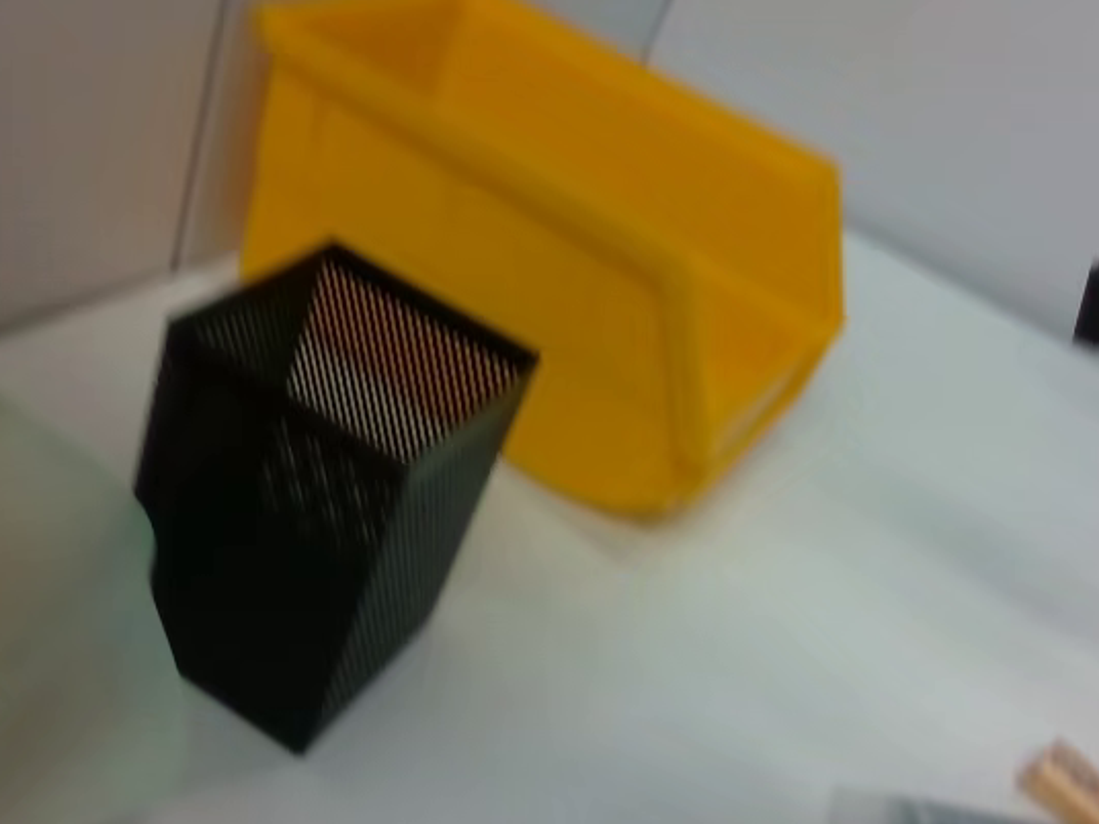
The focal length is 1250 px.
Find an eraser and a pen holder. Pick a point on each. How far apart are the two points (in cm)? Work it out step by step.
Eraser: pixel (1077, 788), depth ≈ 41.2 cm
Pen holder: pixel (322, 517), depth ≈ 30.2 cm
Difference in the image plane ≈ 25.3 cm
Depth difference = 41.2 - 30.2 = 11.0 cm
Straight-line distance = sqrt(difference in the image plane^2 + depth difference^2) = sqrt(25.3^2 + 11.0^2) = 27.6 cm
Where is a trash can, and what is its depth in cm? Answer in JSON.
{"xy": [548, 232], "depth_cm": 42.2}
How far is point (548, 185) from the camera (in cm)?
41.4
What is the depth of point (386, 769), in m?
0.349
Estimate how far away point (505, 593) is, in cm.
42.1
